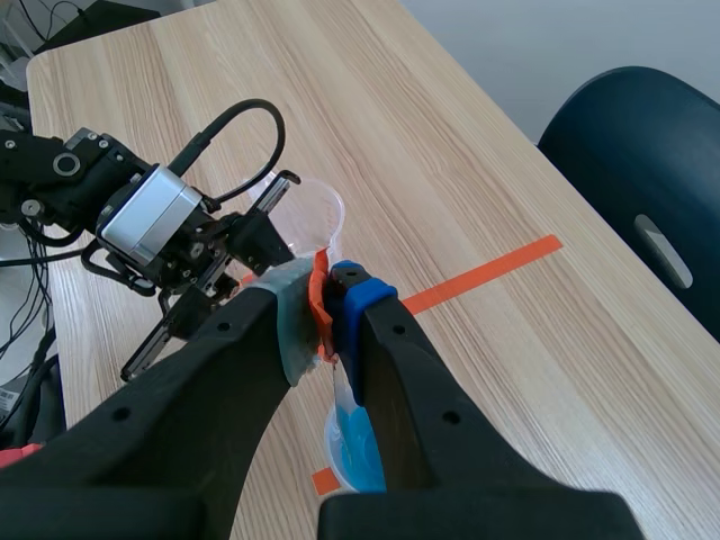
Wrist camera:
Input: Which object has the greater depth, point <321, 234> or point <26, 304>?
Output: Point <26, 304>, by depth.
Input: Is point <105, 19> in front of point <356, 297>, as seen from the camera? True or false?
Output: false
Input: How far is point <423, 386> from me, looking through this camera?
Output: Close to 7.3 cm.
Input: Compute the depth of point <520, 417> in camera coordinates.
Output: 40.1 cm.
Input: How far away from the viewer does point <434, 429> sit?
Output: Close to 6.4 cm.
